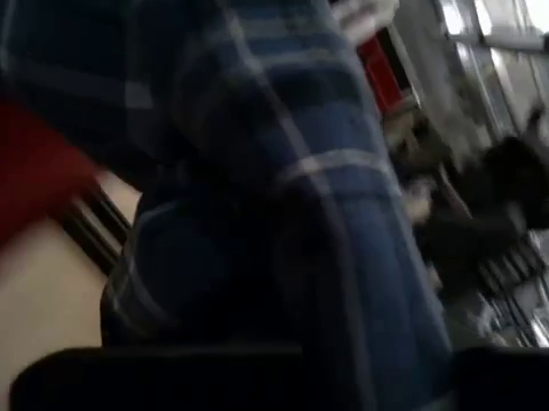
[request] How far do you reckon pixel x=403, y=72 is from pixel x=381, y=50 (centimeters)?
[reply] roughly 35.8 cm
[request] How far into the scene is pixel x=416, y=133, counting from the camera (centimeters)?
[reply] 36.7 cm, roughly.
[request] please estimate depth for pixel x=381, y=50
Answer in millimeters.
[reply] I'd say 3864 mm.
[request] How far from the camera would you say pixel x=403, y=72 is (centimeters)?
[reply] Pixel x=403, y=72 sits about 399.2 cm away.
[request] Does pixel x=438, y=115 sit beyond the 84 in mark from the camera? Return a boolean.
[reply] True
